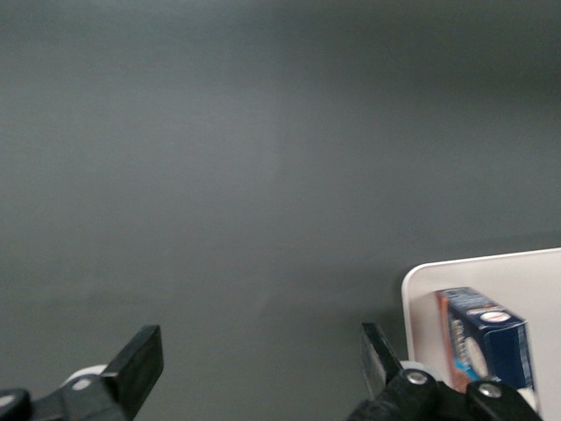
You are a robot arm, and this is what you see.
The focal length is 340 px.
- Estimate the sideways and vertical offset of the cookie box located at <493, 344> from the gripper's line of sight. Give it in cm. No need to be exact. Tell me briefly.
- Slide 22 centimetres right and 10 centimetres down.
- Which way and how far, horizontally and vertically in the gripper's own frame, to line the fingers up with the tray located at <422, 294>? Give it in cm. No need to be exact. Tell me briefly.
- Move 20 centimetres right and 10 centimetres down.
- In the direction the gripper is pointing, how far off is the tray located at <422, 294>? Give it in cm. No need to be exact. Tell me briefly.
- Still 27 centimetres.
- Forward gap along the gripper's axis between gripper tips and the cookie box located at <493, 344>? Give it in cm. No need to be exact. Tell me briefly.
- Estimated 15 centimetres.
